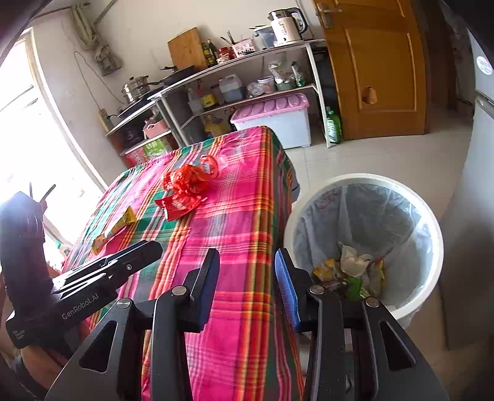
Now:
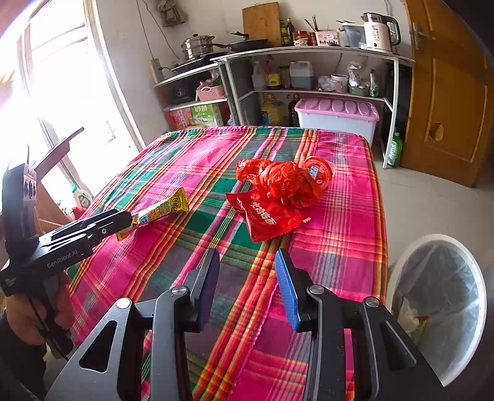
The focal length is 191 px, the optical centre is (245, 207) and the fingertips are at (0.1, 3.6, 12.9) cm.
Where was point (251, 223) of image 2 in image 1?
[168, 213]
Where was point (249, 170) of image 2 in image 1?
[166, 180]
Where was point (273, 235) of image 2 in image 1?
[180, 215]
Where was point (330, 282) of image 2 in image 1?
[218, 232]
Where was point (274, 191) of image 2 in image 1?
[180, 188]
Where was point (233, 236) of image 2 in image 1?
[161, 225]
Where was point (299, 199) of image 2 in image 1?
[194, 186]
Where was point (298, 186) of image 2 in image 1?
[189, 178]
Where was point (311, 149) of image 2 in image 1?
[216, 151]
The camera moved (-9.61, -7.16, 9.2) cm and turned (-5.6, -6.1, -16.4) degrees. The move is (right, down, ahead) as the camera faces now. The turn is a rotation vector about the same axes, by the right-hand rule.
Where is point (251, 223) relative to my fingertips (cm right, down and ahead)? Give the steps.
In image 1: (168, 213)
Lens distortion: too large to triangulate
Depth by eye ≈ 21.4 cm
Right of the camera = (x - centre x) × depth / focal length = (251 - 245) × 21.4 / 191 = 0.7 cm
Down from the camera = (y - centre y) × depth / focal length = (223 - 207) × 21.4 / 191 = 1.8 cm
From the fingertips = (right, down, depth) - fingertips = (0.7, 1.8, 21.4) - (0.1, 3.6, 12.9) = (0.6, -1.8, 8.5) cm
Is that point where the fingertips would close? no
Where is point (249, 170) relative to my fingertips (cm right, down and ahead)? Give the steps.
In image 1: (166, 180)
Lens distortion: too large to triangulate
Depth by eye ≈ 25.8 cm
Right of the camera = (x - centre x) × depth / focal length = (249 - 245) × 25.8 / 191 = 0.5 cm
Down from the camera = (y - centre y) × depth / focal length = (170 - 207) × 25.8 / 191 = -5.0 cm
From the fingertips = (right, down, depth) - fingertips = (0.5, -5.0, 25.8) - (0.1, 3.6, 12.9) = (0.4, -8.6, 12.9) cm
Is that point where the fingertips would close? no
